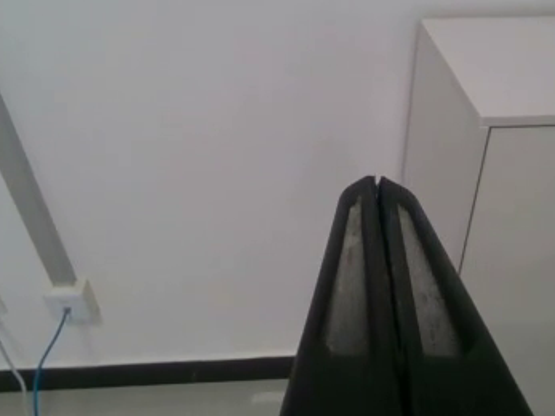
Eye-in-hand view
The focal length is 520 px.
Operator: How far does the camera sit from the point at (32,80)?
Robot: About 23.9 in from the camera.
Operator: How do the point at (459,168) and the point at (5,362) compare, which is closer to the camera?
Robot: The point at (459,168) sits closer.
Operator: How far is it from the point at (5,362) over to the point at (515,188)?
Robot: Approximately 33.6 in.
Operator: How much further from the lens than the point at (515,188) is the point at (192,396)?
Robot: Roughly 20.6 in.
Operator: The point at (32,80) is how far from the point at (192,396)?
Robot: They're about 22.3 in apart.
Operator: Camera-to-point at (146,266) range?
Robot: About 30.5 in.
